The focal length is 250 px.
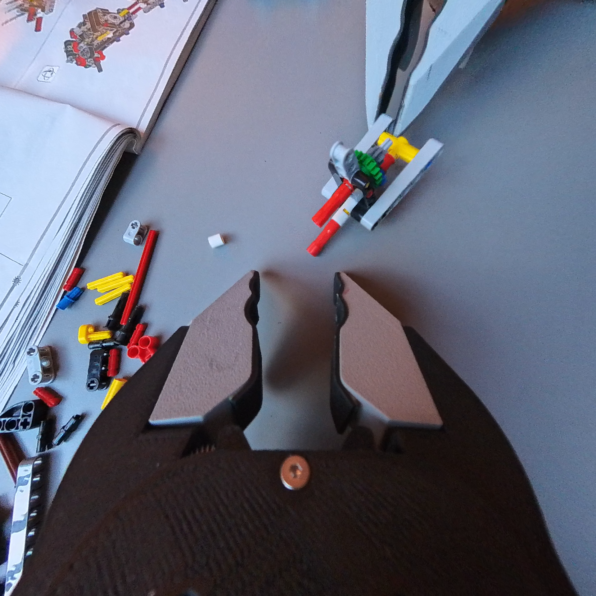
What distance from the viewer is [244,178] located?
176 mm

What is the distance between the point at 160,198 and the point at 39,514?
0.191 m

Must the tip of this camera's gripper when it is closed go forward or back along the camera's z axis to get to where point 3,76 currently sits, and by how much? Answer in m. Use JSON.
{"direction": "forward", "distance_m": 0.053}

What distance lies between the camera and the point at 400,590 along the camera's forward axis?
0.122 feet

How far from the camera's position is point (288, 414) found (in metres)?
0.137

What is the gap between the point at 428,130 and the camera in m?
0.177

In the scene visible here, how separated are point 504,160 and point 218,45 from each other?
0.241 meters

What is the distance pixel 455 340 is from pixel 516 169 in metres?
0.124

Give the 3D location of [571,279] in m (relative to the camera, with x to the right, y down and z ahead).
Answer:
(0.160, -0.011, 0.146)

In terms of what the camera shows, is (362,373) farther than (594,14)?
No

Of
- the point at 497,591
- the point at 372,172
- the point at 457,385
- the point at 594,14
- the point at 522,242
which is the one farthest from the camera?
the point at 594,14

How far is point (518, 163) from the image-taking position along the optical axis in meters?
0.167

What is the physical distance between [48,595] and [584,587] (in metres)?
0.201

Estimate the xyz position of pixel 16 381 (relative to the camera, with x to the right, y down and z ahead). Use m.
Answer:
(-0.167, 0.050, 0.148)

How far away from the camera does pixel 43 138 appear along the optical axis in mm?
171

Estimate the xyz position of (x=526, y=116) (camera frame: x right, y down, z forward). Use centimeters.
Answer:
(16.0, -12.7, 17.5)

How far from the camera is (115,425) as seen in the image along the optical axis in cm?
6.2

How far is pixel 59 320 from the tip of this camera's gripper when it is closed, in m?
0.153

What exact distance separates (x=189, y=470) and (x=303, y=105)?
22.9 cm

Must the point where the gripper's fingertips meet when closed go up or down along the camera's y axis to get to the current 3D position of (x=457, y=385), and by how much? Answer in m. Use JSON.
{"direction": "down", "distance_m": 0.040}

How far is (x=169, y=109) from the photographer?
195mm

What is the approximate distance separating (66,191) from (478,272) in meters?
0.265

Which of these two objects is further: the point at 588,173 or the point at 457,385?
the point at 588,173

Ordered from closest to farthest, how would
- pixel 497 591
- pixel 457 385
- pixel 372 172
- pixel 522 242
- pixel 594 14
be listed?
1. pixel 497 591
2. pixel 457 385
3. pixel 372 172
4. pixel 522 242
5. pixel 594 14

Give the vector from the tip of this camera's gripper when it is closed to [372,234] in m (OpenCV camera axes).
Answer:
(0.048, -0.026, 0.008)

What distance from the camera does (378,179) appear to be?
13.6 cm

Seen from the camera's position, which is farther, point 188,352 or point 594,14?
point 594,14
